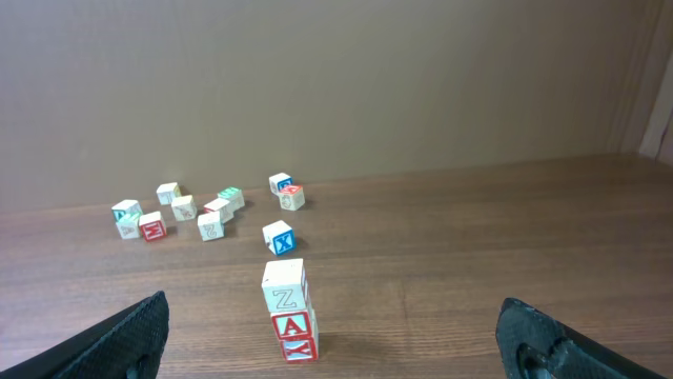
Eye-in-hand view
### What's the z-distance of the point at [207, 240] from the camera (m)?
0.489

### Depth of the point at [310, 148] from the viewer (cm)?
61.8

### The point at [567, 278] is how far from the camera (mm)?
347

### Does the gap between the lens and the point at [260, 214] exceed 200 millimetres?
Yep

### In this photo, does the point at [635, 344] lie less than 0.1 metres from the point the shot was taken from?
Nope

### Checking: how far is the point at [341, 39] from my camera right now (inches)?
21.1

